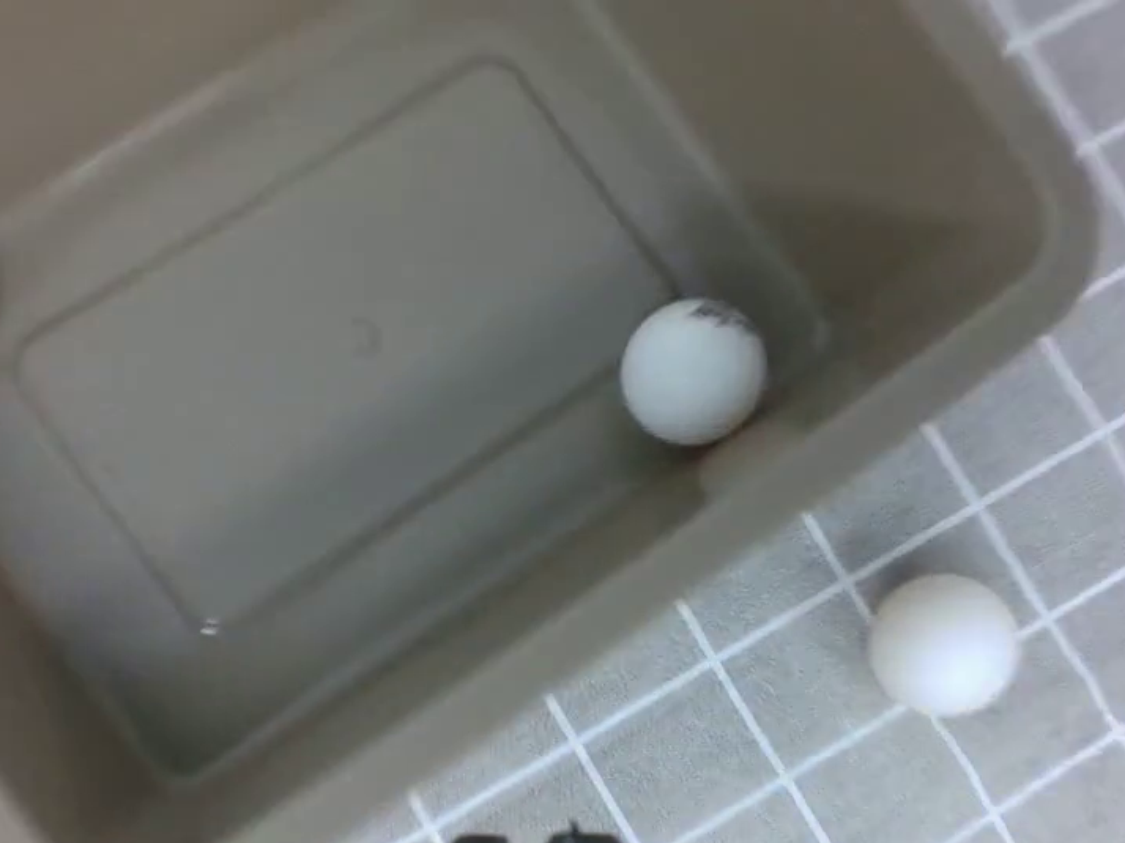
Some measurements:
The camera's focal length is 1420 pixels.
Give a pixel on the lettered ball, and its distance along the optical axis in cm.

[694, 369], 39.9 cm

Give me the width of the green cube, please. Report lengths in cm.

green cube not found

